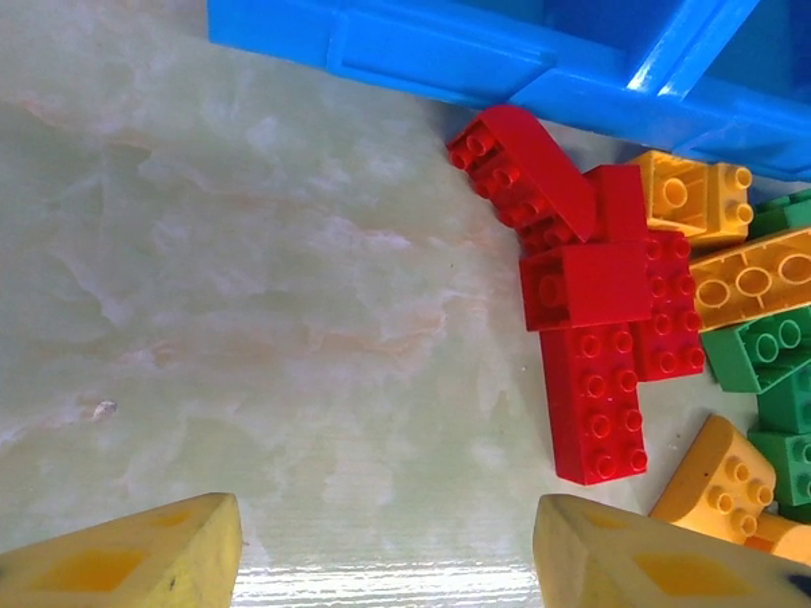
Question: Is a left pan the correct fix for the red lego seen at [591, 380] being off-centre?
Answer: No.

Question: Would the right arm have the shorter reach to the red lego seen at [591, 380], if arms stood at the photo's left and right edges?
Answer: Yes.

